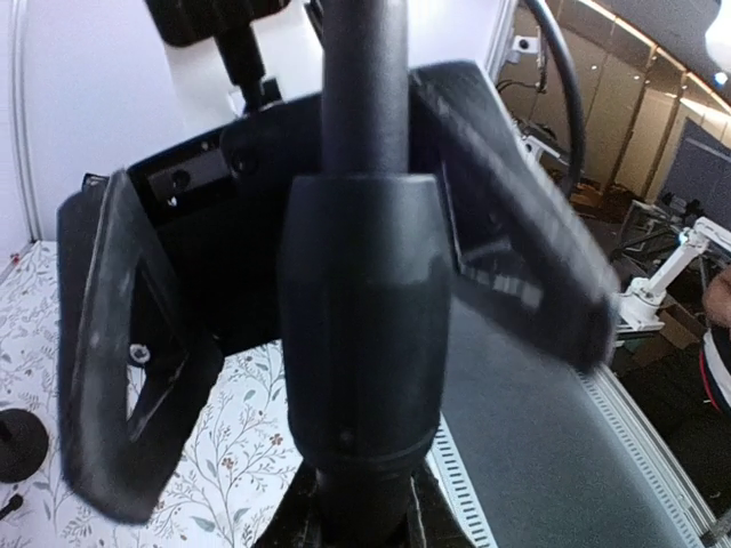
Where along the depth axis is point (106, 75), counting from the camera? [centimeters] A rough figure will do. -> 61 centimeters
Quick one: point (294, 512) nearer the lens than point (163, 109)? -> yes
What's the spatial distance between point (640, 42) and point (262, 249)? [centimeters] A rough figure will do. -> 517 centimeters
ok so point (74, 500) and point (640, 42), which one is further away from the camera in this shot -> point (640, 42)
